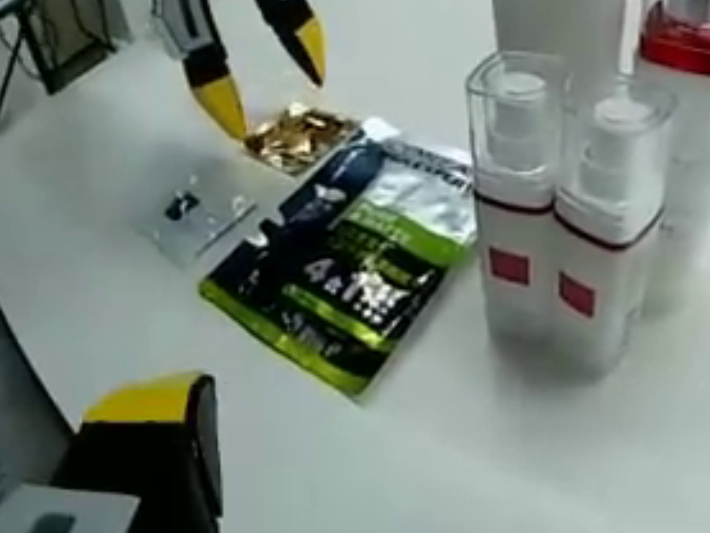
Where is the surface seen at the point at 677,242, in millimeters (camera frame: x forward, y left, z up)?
(182, -122, 5)

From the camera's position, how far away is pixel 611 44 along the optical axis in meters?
0.158

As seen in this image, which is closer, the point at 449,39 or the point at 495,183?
the point at 495,183

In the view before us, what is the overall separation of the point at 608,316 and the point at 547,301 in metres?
0.024

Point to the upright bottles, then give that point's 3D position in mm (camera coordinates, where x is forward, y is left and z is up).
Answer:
(562, 203), at (153, -62, 18)

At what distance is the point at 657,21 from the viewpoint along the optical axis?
13.5 centimetres

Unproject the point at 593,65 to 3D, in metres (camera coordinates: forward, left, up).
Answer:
(0.165, -0.081, 0.069)

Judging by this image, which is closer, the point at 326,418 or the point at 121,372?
the point at 326,418

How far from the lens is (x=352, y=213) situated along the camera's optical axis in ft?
0.980

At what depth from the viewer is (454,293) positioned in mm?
254

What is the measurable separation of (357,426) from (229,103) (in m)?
0.208

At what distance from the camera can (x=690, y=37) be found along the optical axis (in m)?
0.128

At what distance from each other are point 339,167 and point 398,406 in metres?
0.161

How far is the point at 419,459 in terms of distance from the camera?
20.4 centimetres

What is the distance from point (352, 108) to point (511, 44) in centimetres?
21.5

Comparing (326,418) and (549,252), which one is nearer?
(549,252)

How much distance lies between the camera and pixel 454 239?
271mm

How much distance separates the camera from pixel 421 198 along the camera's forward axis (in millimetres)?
295
